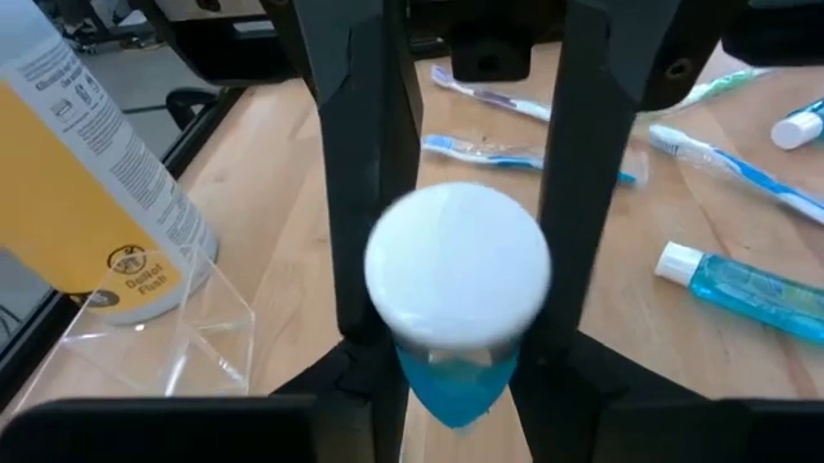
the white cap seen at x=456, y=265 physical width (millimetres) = 25
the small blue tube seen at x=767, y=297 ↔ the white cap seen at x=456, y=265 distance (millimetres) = 252
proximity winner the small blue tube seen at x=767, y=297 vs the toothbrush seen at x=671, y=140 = small blue tube
